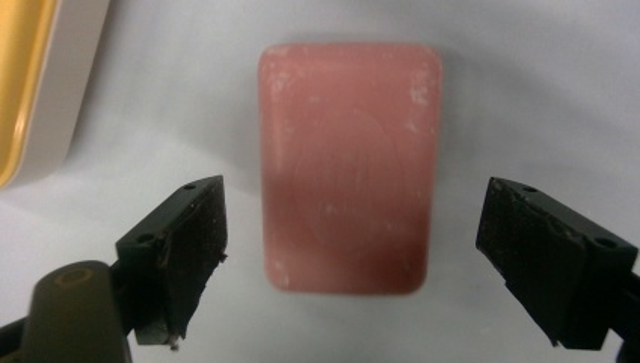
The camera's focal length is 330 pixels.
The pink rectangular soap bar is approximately 0.051 m in width.
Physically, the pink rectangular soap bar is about 0.074 m in length.
